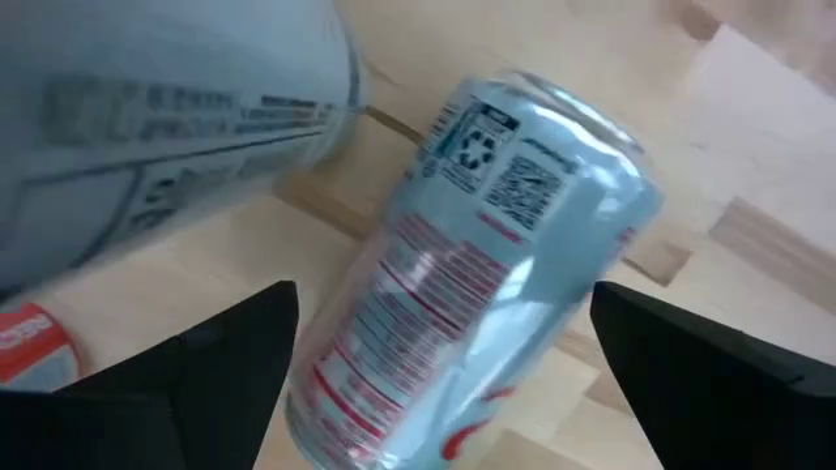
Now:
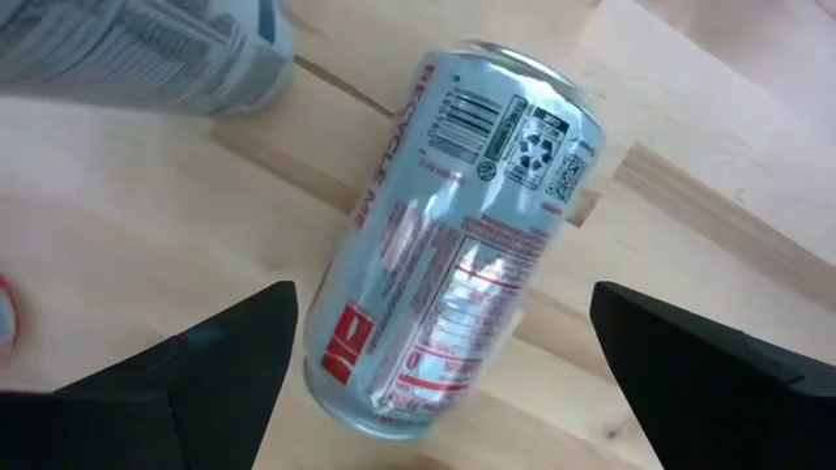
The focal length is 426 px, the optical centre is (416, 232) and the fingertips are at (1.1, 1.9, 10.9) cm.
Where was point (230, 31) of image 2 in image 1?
[325, 122]
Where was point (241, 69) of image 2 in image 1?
[329, 143]
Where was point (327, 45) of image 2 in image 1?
[394, 90]
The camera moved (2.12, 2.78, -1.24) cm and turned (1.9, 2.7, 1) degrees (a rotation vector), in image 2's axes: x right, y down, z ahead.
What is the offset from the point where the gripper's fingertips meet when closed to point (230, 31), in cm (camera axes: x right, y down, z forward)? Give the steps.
Same point in image 1: (325, 122)
Lens distortion: small
Without the rotation = (325, 122) rotated by (-1.9, -2.7, -1) degrees = (303, 138)
Shift in y = 138 - 31 = 107 px
Pixels from centre = 138 - 232 = -94 px
Depth = (focal length * move down - pixels from centre * move ahead) / shift = (426 * 2.78 - (-94) * (-1.24)) / 107 = (1184.28 - 116.56) / 107 = 1067.72 / 107 = 10.0 cm
Right of the camera = (x - centre x) * depth / focal length = (230 - 416) * 10.0 / 426 = -4.4 cm
Down from the camera = (y - centre y) * depth / focal length = (31 - 232) * 10.0 / 426 = -4.7 cm
Offset = (right, down, depth) - fingertips = (-4.4, -4.7, 10.0) - (1.1, 1.9, 10.9) = (-5.5, -6.6, -0.9) cm
Is that point where the fingertips would close? no
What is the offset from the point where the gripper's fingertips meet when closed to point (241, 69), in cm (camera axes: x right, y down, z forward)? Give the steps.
Same point in image 1: (329, 143)
Lens distortion: small
Without the rotation = (329, 143) rotated by (-1.9, -2.7, -1) degrees = (307, 158)
Shift in y = 158 - 69 = 89 px
Pixels from centre = 158 - 232 = -74 px
Depth = (focal length * move down - pixels from centre * move ahead) / shift = (426 * 2.78 - (-74) * (-1.24)) / 89 = (1184.28 - 91.76) / 89 = 1092.52 / 89 = 12.3 cm
Right of the camera = (x - centre x) * depth / focal length = (241 - 416) * 12.3 / 426 = -5.1 cm
Down from the camera = (y - centre y) * depth / focal length = (69 - 232) * 12.3 / 426 = -4.7 cm
Offset = (right, down, depth) - fingertips = (-5.1, -4.7, 12.3) - (1.1, 1.9, 10.9) = (-6.2, -6.6, 1.4) cm
Is that point where the fingertips would close? no
